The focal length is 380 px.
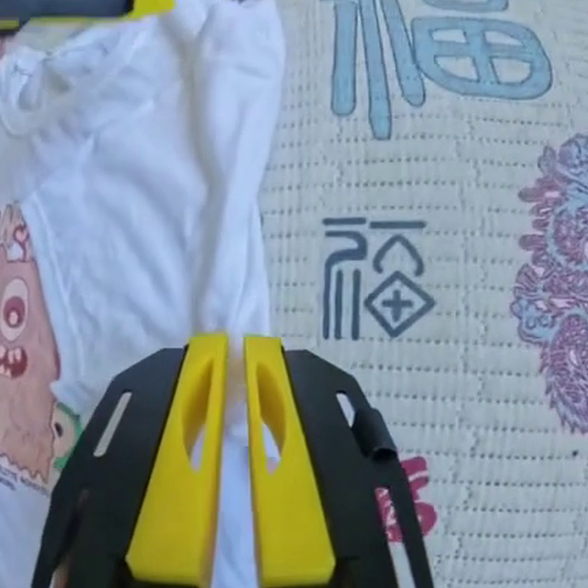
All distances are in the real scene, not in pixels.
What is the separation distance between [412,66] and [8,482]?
1.301 feet

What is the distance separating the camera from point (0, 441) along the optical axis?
0.741 feet

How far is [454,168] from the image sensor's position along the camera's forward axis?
0.605ft

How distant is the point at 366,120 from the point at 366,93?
0.061ft

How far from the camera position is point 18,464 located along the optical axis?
0.218 metres

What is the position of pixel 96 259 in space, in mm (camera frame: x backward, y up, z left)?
(-223, 24, 124)

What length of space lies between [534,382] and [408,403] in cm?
6.1

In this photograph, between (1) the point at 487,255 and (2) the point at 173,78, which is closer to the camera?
(1) the point at 487,255

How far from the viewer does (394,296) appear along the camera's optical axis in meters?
0.181

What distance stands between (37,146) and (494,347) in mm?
343

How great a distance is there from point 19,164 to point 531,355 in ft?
1.239

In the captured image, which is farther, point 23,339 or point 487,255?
point 23,339

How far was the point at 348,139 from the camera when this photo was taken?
0.199m

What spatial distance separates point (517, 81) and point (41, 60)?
0.382 meters

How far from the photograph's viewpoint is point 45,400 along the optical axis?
0.716ft

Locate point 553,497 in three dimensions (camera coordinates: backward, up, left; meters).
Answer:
(-0.147, -0.091, -0.129)

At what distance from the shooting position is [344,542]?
59 mm

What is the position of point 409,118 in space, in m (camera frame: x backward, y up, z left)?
(-0.193, 0.094, -0.063)

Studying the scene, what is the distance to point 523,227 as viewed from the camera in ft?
0.567

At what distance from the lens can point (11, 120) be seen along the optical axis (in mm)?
278
